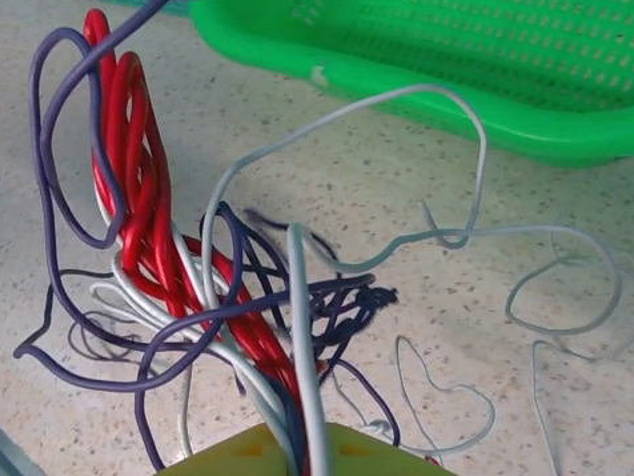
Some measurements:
**Is it pixel 19,208 or the perforated green basket @ 508,52 that's farther from the camera?**
Pixel 19,208

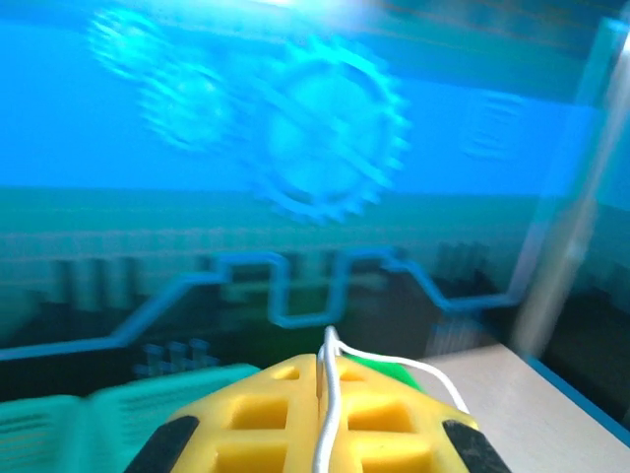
**Is it pixel 546,284 or pixel 375,210 that's farther from the camera?**
Pixel 546,284

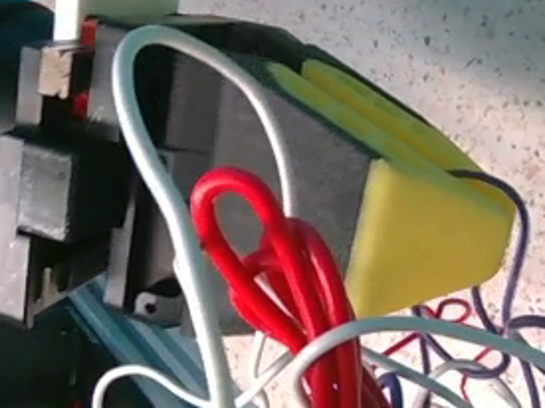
**Is it pixel 88,113 or pixel 42,0 that's farther from the camera?**
Pixel 42,0

